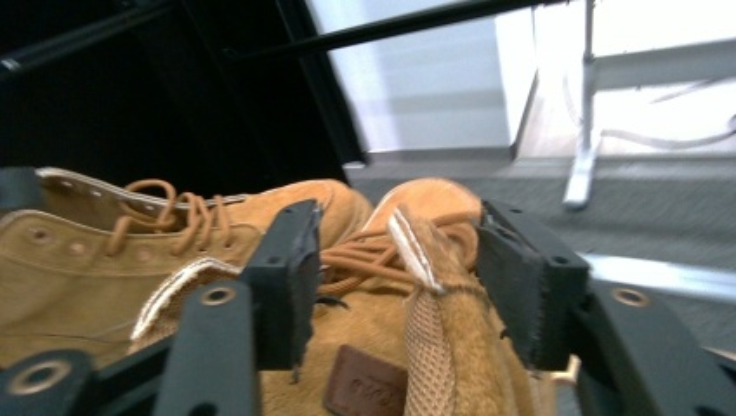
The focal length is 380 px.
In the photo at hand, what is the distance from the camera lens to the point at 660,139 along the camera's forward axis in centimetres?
145.9

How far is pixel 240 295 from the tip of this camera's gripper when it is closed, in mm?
56

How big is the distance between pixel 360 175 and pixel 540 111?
0.957m

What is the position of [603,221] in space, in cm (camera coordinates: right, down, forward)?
(78.9, 4.6, 125.3)

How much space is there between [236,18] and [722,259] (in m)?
1.593

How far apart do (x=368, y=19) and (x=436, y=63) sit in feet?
1.042

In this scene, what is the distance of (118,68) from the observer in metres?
1.113

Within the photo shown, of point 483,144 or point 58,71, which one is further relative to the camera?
point 483,144

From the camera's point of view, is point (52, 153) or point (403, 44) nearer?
point (52, 153)

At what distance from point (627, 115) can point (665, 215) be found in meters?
0.653

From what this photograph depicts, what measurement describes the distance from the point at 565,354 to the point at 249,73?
138.4 cm

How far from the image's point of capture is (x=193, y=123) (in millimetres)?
1302

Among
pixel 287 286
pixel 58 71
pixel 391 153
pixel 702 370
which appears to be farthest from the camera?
pixel 391 153

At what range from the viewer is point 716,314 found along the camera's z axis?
0.922m

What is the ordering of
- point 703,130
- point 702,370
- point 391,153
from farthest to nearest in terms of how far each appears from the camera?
point 391,153 > point 703,130 > point 702,370

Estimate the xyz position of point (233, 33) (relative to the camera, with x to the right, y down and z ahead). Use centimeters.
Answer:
(-44.0, -57.2, 123.7)

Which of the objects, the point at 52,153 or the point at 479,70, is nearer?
the point at 52,153

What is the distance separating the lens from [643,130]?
1.533 meters

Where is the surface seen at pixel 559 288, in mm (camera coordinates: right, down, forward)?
(37, 16, 72)

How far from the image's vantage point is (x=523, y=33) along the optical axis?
1.718 metres

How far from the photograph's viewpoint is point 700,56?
120.4cm

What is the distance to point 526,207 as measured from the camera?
1.416 m

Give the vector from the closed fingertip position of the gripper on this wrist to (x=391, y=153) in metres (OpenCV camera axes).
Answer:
(0.116, -0.282, 1.823)

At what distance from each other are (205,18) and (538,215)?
131.5 cm

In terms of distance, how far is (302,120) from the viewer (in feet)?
4.369

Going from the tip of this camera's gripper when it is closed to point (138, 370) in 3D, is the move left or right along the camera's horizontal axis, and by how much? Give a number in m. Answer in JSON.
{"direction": "left", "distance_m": 0.046}

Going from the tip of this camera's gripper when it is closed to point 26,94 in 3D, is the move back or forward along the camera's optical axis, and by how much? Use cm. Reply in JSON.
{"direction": "forward", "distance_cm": 82.4}
